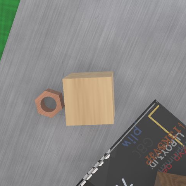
Fingers closer to the nut at (44, 108) or the cube at (89, 98)?
(A) the nut
(B) the cube
=> B
